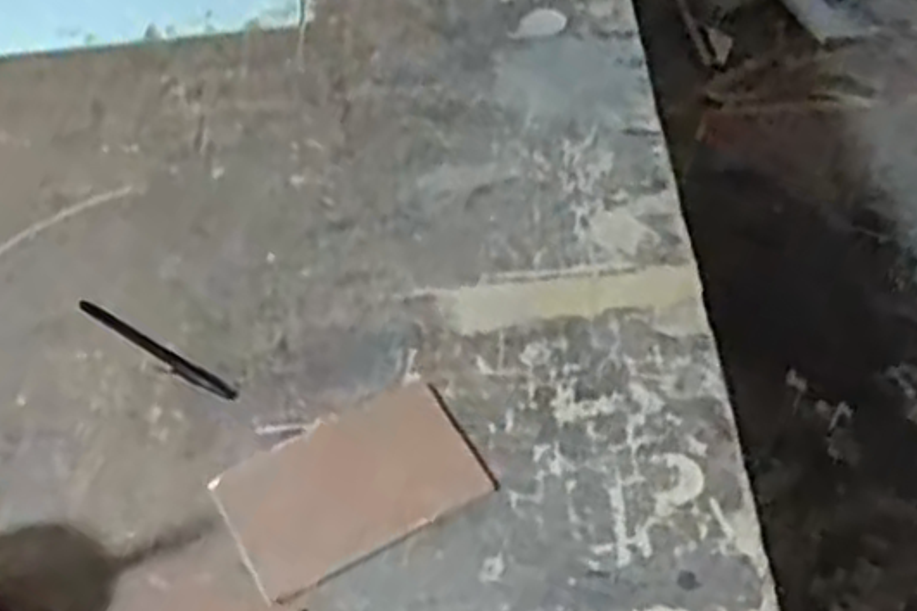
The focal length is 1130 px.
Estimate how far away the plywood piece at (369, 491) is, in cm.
68.9
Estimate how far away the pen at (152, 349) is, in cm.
77.1
